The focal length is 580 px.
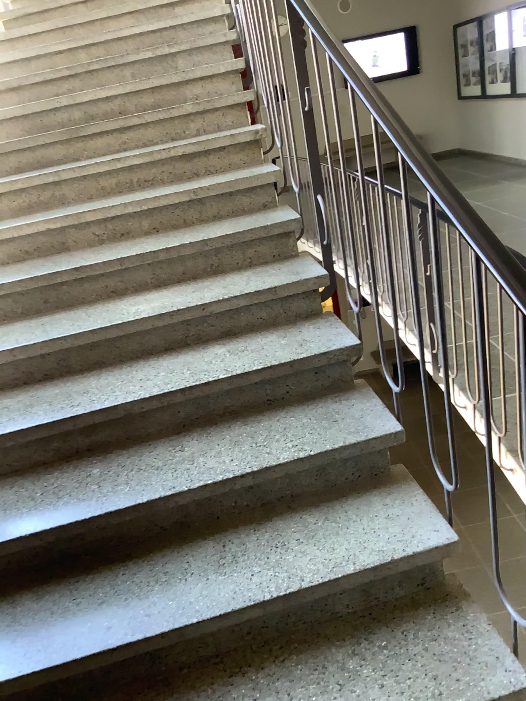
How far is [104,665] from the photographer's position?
142cm

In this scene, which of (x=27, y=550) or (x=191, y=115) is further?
(x=191, y=115)

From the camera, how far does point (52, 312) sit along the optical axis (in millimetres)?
2295

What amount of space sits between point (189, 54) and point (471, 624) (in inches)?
122

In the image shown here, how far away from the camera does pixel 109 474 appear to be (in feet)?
5.66

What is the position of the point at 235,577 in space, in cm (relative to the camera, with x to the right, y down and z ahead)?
(-7, 59, 147)

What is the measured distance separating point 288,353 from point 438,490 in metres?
0.62

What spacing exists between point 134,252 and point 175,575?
129 cm

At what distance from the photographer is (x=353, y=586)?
1465 millimetres

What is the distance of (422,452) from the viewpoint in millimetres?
1717

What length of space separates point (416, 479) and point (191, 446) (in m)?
0.67

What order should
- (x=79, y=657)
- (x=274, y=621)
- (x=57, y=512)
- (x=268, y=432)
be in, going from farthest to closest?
(x=268, y=432) → (x=57, y=512) → (x=274, y=621) → (x=79, y=657)

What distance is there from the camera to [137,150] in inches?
111

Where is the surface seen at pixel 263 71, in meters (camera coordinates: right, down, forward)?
(0.01, -1.14, 2.45)

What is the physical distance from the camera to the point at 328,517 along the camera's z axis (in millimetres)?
1610

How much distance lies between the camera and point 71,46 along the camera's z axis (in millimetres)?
3580

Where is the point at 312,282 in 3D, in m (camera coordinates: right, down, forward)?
(0.19, -0.22, 2.14)

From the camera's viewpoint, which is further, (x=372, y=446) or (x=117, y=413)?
(x=117, y=413)

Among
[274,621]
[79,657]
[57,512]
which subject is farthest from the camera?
[57,512]

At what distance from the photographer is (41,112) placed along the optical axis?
124 inches

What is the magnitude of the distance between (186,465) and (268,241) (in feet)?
3.39

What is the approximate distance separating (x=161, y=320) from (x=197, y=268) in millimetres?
344
